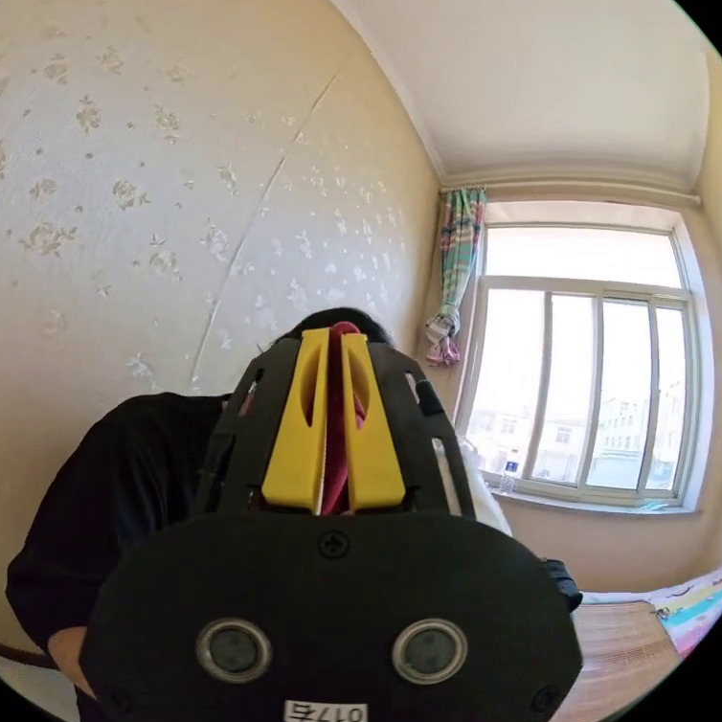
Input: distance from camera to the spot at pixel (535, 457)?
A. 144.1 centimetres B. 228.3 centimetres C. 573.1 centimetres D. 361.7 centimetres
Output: A. 144.1 centimetres
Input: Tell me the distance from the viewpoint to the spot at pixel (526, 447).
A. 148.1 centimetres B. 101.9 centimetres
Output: A. 148.1 centimetres
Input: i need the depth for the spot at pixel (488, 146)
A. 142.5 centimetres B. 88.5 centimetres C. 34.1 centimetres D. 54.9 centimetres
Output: A. 142.5 centimetres
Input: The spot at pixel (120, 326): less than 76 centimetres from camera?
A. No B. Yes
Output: B. Yes
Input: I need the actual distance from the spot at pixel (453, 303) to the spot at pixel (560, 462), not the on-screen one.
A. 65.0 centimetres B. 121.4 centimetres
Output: B. 121.4 centimetres
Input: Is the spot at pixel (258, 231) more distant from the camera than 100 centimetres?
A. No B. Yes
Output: A. No
